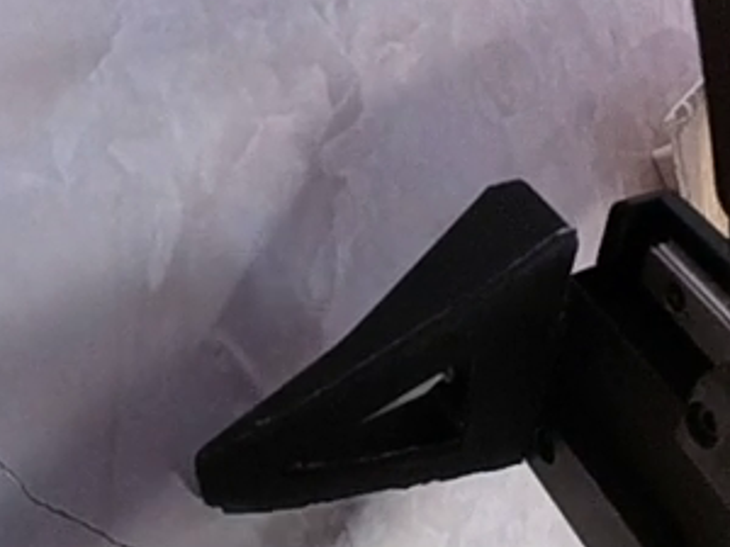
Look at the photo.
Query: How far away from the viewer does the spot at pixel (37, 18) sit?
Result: I'd say 0.135 m.
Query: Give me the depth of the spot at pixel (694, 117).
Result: Somewhere near 0.325 m.
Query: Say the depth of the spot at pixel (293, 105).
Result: Estimated at 0.184 m.
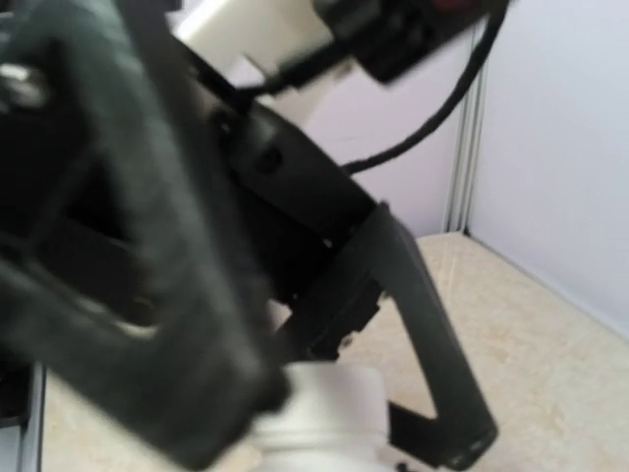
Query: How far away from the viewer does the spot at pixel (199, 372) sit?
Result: I'd say 0.048 m.
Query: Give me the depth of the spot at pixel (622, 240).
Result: Somewhere near 0.637 m.
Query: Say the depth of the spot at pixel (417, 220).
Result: Estimated at 0.956 m.
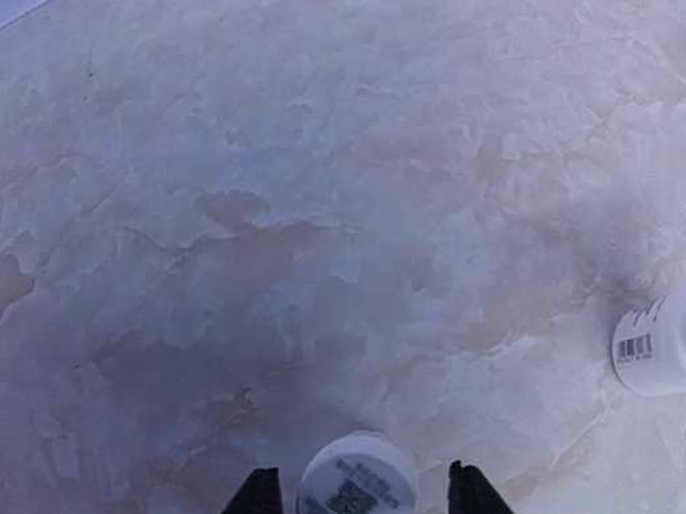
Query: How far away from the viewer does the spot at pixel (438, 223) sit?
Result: I'd say 0.162 m.
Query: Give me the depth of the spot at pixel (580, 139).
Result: Somewhere near 0.170 m.
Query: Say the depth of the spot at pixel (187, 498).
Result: Estimated at 0.136 m.
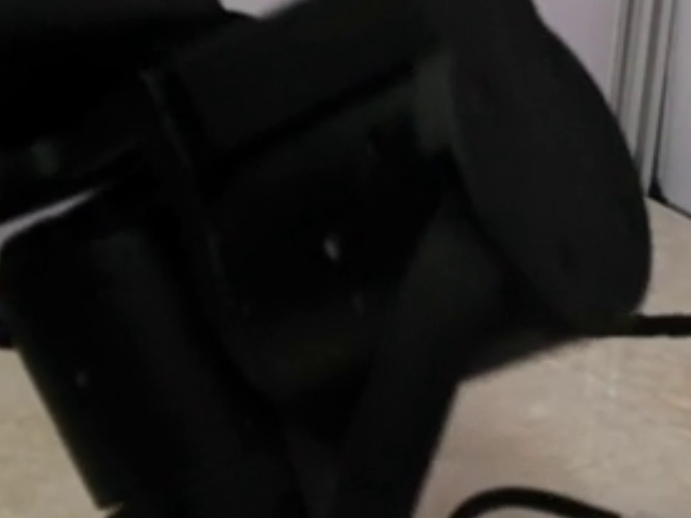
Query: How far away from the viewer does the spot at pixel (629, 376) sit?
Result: I'd say 0.654 m.
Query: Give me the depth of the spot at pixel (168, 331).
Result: Somewhere near 0.225 m.
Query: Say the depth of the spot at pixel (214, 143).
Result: Estimated at 0.210 m.
